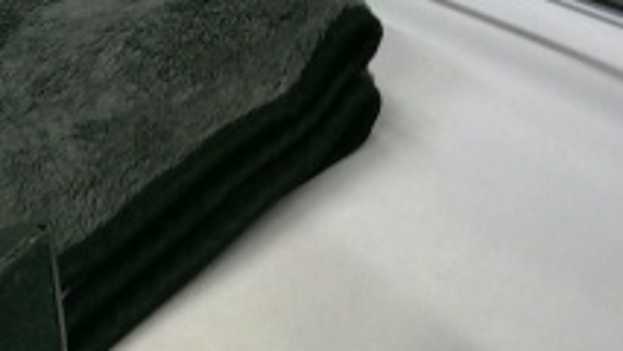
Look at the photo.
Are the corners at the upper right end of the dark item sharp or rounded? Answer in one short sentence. They are rounded.
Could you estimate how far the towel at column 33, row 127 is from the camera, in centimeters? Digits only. 20.0
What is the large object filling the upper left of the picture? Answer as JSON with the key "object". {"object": "folded towel"}
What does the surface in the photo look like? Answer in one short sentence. It is a plain, smooth, whitish surface.
